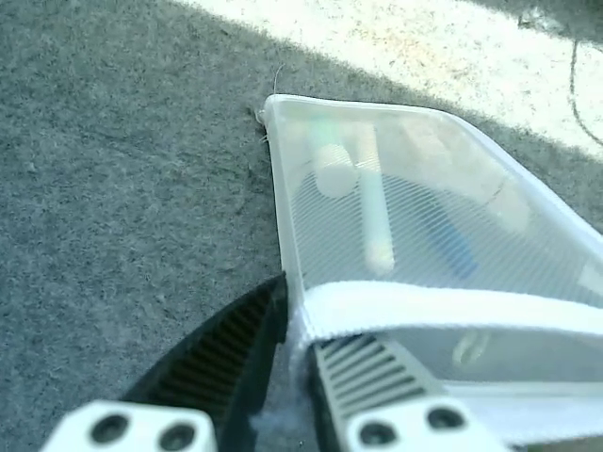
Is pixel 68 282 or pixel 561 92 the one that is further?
pixel 561 92

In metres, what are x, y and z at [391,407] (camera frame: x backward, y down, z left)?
(-0.079, 0.034, -0.017)

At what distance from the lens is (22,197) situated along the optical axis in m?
0.272

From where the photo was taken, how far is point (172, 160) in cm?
27.9

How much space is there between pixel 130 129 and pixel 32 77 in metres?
0.072

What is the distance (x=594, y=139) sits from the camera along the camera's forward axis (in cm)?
29.8

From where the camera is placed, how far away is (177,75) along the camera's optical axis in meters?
0.283

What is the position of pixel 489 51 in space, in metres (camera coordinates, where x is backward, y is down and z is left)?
(-0.297, -0.122, -0.131)

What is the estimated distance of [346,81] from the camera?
0.289 m

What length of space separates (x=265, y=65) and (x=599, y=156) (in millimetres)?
240

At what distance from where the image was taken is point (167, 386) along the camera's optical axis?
87mm

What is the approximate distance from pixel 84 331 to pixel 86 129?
13.0cm

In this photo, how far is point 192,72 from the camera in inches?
11.16

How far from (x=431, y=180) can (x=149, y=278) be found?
186mm

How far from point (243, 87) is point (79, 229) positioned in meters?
0.141

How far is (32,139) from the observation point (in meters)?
0.275

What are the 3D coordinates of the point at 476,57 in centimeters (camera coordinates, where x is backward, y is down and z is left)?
(-29.6, -11.7, -12.2)

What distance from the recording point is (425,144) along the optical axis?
266 mm

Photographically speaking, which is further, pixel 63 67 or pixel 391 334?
pixel 63 67

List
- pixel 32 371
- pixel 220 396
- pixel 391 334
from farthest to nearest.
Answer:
pixel 32 371, pixel 391 334, pixel 220 396

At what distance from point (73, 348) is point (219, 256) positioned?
0.352 ft

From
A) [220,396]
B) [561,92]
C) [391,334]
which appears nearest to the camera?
[220,396]

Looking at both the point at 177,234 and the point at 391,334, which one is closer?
the point at 391,334
